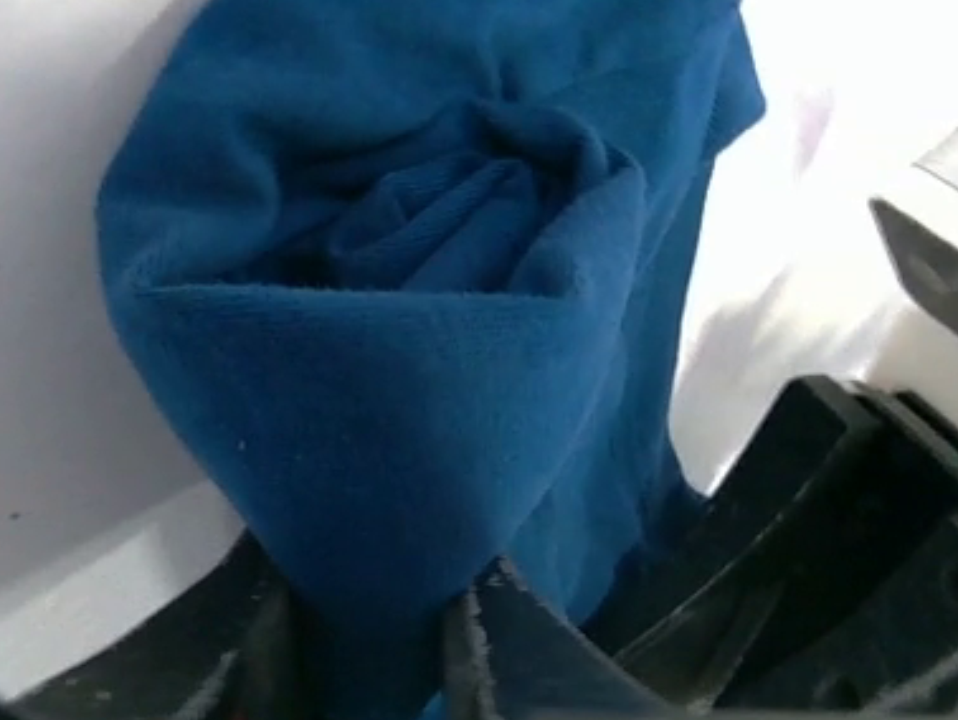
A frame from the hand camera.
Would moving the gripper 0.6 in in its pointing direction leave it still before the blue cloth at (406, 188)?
yes
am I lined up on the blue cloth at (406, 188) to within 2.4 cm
no
